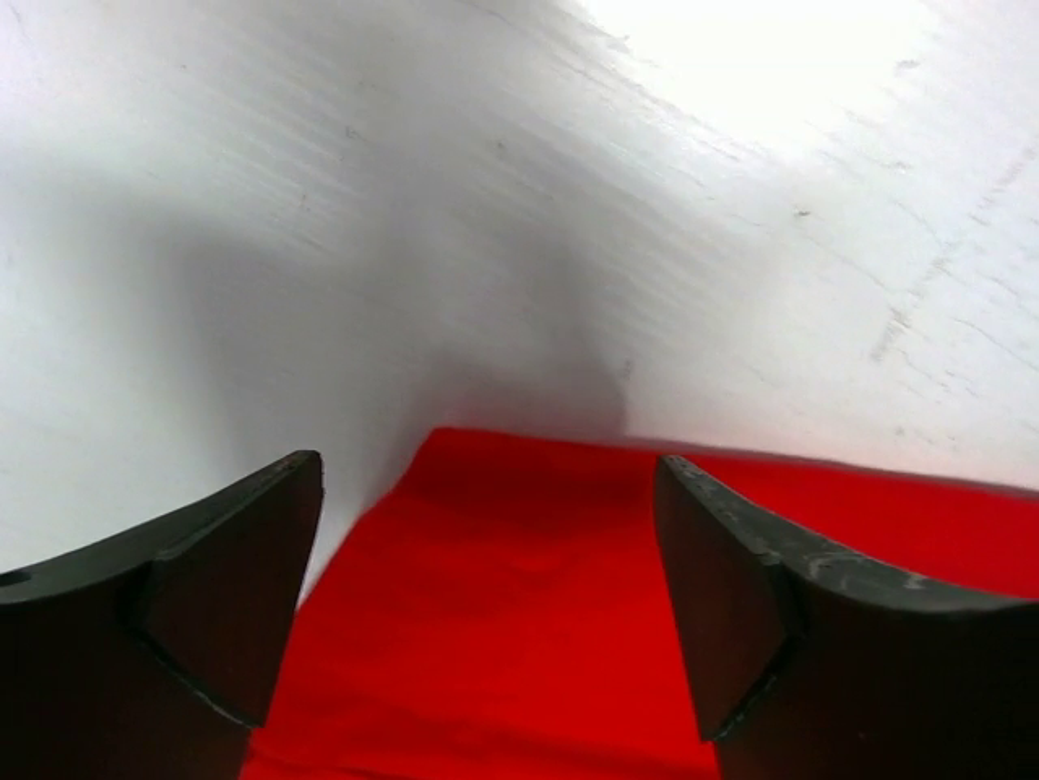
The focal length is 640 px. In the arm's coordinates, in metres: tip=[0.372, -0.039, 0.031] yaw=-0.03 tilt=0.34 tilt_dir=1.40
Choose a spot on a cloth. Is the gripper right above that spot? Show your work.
Cloth: at (484, 632)
Where the gripper would land: (483, 417)
Offset right in the picture ≈ -0.002 m
Offset up in the picture ≈ -0.090 m
Picture right, in the arm's axes = (cos(yaw), sin(yaw)) = (cos(-0.03), sin(-0.03)) = (1.000, -0.030)
Picture up, in the arm's axes = (-sin(yaw), cos(yaw)) = (0.030, 1.000)
Move = offset right × picture right + offset up × picture up = -0.002 × (1.000, -0.030) + (-0.090) × (0.030, 1.000) = (-0.005, -0.090) m
Target = tip + move = (0.372, -0.039) + (-0.005, -0.090) = (0.367, -0.129) m
Length of the move = √((-0.005)² + (-0.090)²) = 0.090 m
Lined up (within 0.02 m)? 0.090 ≥ 0.02, so no
